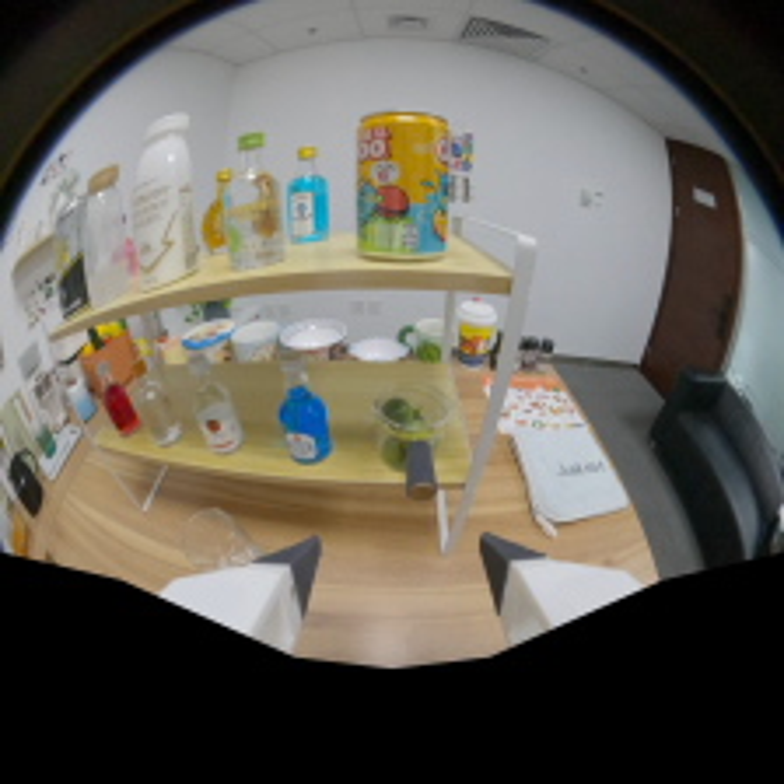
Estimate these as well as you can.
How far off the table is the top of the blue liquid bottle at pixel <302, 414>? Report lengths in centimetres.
approx. 24.8 cm
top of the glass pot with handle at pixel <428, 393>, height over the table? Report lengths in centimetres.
approx. 21.5 cm
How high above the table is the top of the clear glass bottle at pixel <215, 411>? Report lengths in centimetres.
approx. 25.1 cm
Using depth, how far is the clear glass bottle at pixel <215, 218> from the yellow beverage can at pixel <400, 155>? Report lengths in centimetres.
approx. 22.0 cm
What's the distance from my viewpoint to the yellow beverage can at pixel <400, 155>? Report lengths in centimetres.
approx. 12.1 cm
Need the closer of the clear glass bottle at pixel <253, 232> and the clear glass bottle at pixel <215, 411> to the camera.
the clear glass bottle at pixel <253, 232>
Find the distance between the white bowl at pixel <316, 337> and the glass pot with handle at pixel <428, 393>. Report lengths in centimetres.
approx. 48.0 cm
